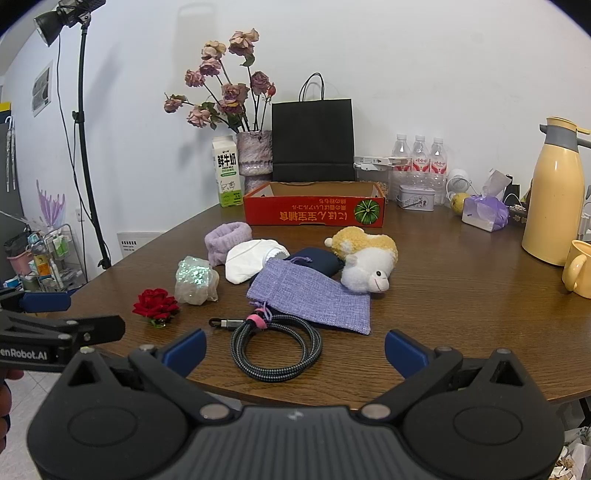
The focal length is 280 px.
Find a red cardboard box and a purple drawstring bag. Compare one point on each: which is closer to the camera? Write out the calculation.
Red cardboard box: pixel (341, 204), depth: about 59.3 cm
Purple drawstring bag: pixel (294, 289), depth: about 33.1 cm
Depths: 33.1 < 59.3
Closer: purple drawstring bag
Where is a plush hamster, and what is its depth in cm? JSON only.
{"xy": [370, 257], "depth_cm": 34.2}
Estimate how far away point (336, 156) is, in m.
0.764
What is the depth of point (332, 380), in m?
0.236
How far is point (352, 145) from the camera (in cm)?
73.4
